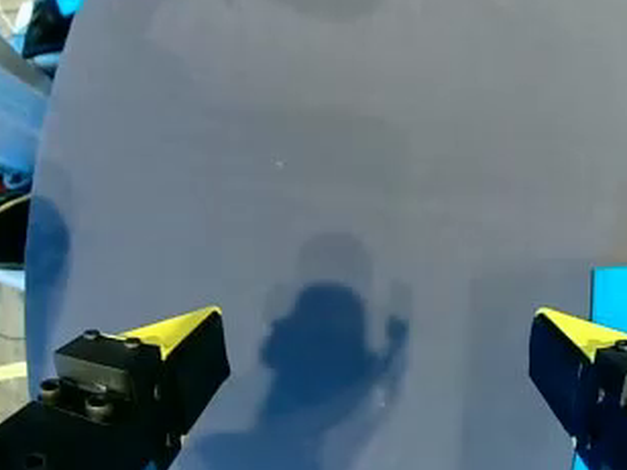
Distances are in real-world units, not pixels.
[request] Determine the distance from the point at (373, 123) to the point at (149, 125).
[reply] 0.242 metres
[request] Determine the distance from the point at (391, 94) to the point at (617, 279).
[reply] 0.303 metres
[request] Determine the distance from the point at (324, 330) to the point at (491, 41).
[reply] 0.360 metres
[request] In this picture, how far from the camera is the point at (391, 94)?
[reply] 0.417 metres
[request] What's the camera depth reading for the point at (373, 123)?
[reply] 0.417 metres
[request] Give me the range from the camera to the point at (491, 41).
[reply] 0.413 metres
